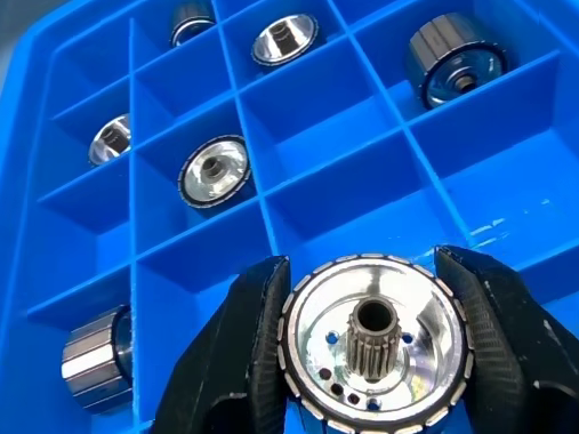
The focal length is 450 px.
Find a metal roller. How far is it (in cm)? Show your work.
Position in the image: (374, 356)
Edges: (290, 389), (464, 324)
Span in pixels = sqrt((464 - 290)^2 + (389 - 324)^2) = 186 px
Actual span ≈ 3.6 cm
Distance from the camera = focal length * actual span / span in pixels = 450 * 3.6 / 186 = 8.7 cm
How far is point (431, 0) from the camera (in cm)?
17.4
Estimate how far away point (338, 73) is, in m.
0.185
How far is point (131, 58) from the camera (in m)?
0.226
